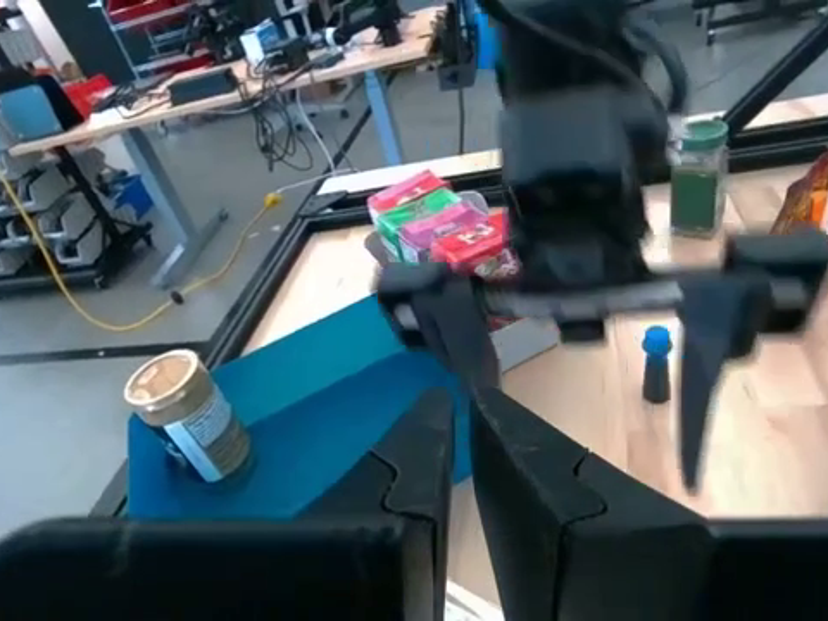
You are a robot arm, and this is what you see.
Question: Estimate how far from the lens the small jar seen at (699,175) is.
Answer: About 52.7 cm

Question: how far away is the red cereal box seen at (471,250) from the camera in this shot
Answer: About 42.6 cm

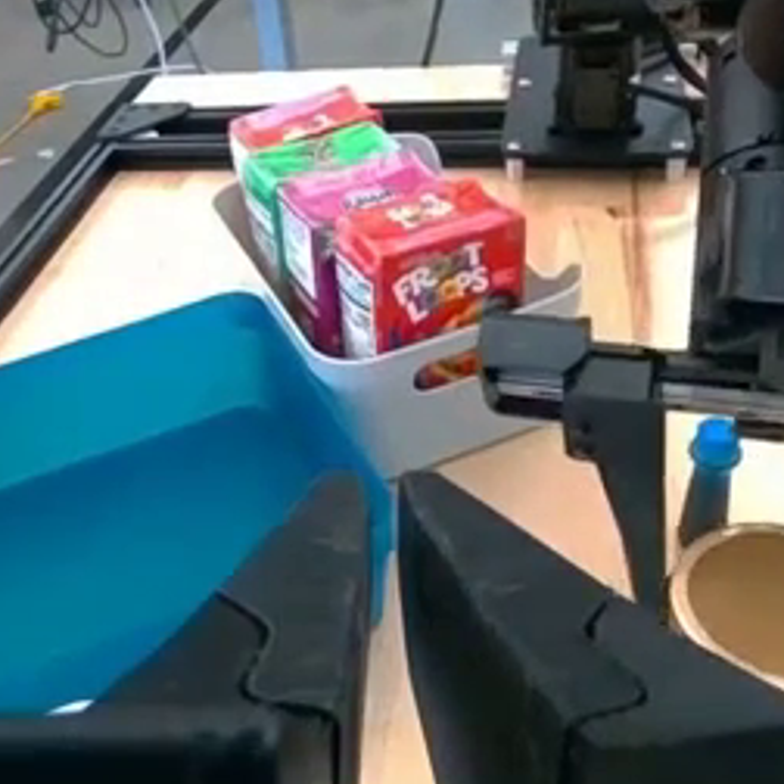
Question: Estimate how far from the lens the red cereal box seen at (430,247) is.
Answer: About 42.3 cm

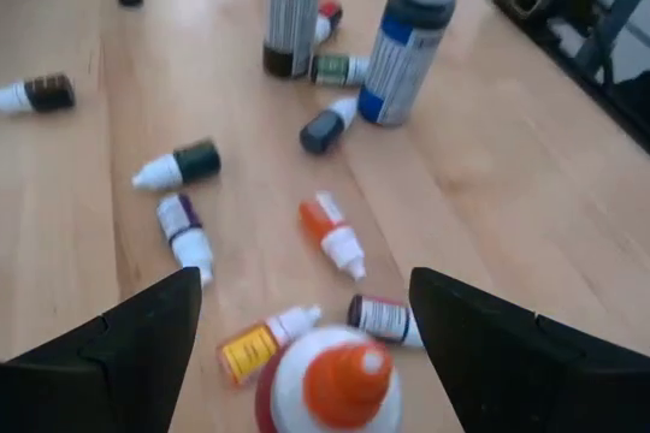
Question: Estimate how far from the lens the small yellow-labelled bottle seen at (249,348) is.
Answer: About 16.0 cm

